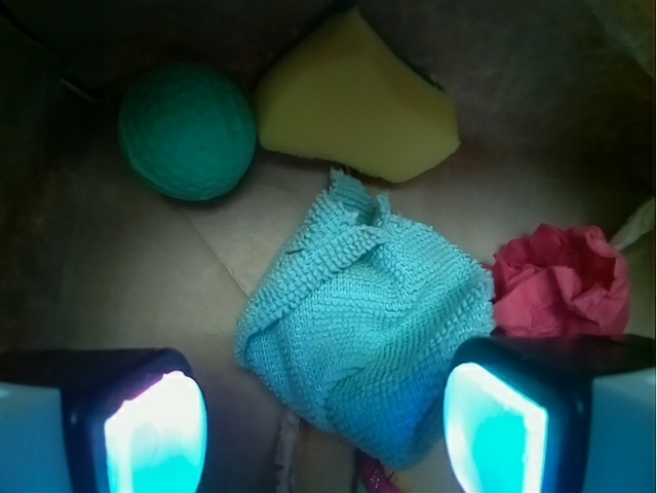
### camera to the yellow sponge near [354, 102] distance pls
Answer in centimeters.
About 10.4cm.

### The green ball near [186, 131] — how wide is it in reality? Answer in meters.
About 0.040m.

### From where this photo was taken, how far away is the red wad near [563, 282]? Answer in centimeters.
About 8.5cm.

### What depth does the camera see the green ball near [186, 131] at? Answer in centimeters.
About 9.4cm.

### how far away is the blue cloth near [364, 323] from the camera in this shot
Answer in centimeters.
About 9.9cm.

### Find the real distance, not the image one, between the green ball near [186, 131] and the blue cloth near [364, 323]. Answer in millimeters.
About 75mm.

